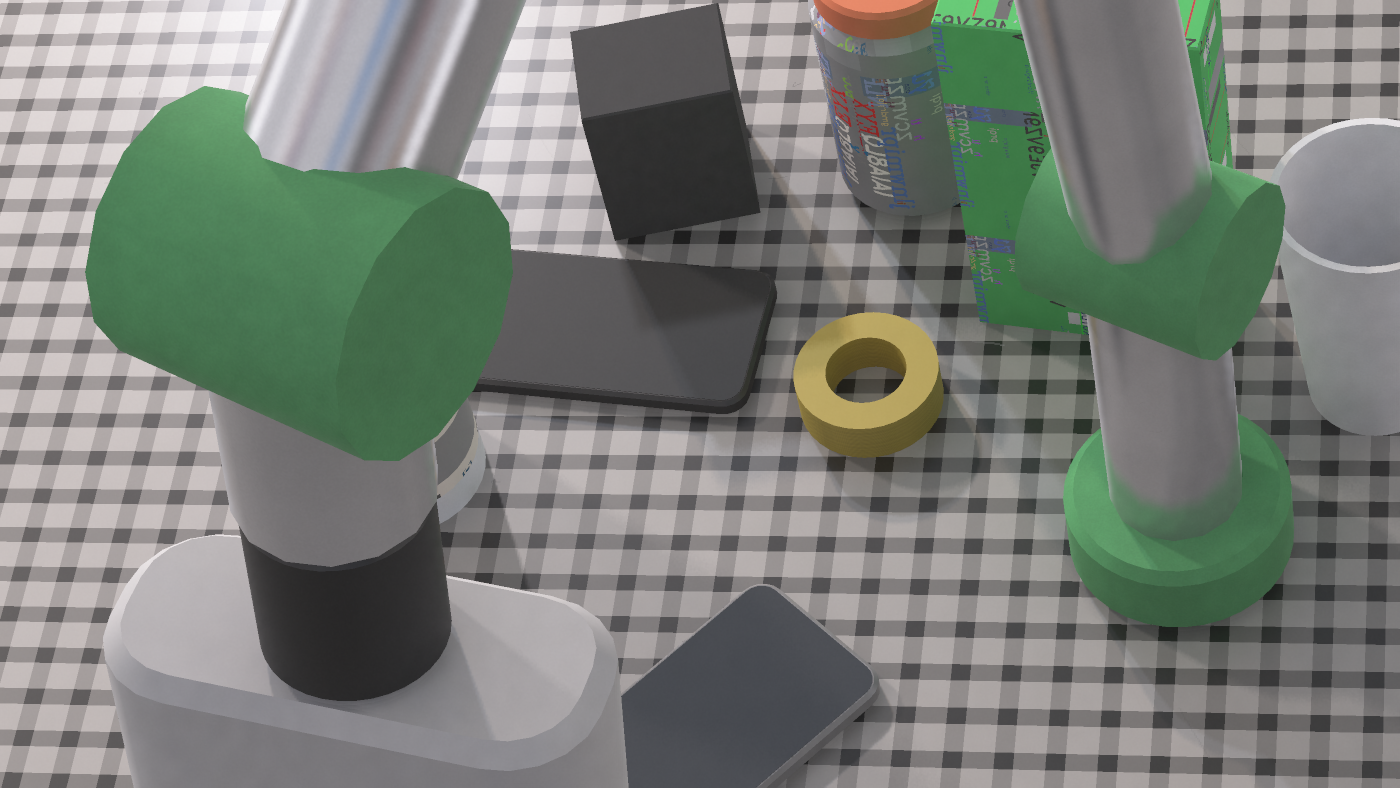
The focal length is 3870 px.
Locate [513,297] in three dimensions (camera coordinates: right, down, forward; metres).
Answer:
(-0.076, -0.039, 1.578)

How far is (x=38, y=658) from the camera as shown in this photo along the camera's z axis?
4.978 ft

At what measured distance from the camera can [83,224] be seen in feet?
5.418

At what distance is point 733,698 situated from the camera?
144.5 centimetres

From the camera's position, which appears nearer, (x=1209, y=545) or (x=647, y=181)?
(x=1209, y=545)

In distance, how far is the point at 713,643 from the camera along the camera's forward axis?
4.793ft

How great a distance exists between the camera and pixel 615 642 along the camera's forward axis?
4.850ft

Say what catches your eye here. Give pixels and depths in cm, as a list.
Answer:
- phone [631,332]: 155.8 cm

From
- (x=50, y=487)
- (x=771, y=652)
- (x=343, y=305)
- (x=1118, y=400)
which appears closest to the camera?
(x=343, y=305)

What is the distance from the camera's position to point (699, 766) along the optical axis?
1429 mm

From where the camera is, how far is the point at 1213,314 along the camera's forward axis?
130.0cm

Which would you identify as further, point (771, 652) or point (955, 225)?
point (955, 225)

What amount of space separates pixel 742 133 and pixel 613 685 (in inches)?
25.26

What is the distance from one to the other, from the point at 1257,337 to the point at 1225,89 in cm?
12.2

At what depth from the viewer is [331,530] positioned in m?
0.885

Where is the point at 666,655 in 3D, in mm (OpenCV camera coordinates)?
(-13, 99, 1463)

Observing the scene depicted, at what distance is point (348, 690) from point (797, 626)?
0.546m

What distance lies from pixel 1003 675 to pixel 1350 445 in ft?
0.539
